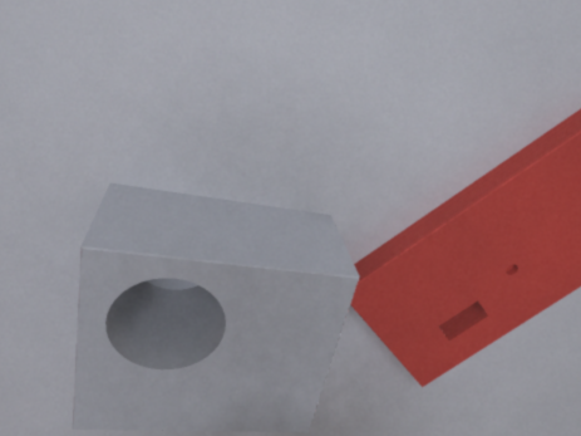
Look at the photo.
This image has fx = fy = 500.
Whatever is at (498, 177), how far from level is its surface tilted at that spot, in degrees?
89°.

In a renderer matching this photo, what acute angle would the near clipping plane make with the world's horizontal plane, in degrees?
28°.

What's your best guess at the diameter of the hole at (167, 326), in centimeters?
4 cm.

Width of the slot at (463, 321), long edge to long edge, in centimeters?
1 cm.

